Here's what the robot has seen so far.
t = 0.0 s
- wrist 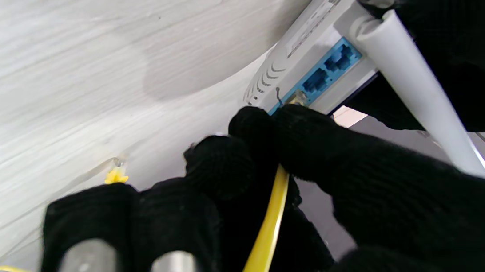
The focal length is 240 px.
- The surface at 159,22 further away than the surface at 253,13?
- no
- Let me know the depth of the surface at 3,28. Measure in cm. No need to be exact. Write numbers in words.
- nine centimetres
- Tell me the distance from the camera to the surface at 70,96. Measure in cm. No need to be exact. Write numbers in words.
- fourteen centimetres
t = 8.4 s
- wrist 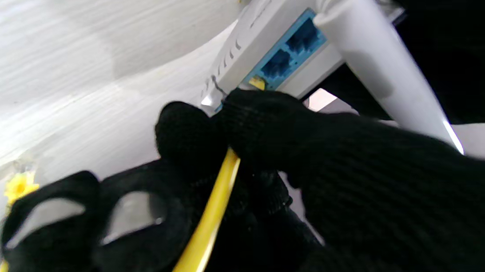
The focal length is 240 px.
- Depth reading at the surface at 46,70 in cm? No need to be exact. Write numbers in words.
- twelve centimetres
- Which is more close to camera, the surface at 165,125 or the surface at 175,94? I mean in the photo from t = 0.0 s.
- the surface at 175,94
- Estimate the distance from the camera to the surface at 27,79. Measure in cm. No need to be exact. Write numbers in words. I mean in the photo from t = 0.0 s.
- eleven centimetres
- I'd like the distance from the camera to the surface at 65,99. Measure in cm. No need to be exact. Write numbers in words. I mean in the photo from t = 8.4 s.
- fifteen centimetres
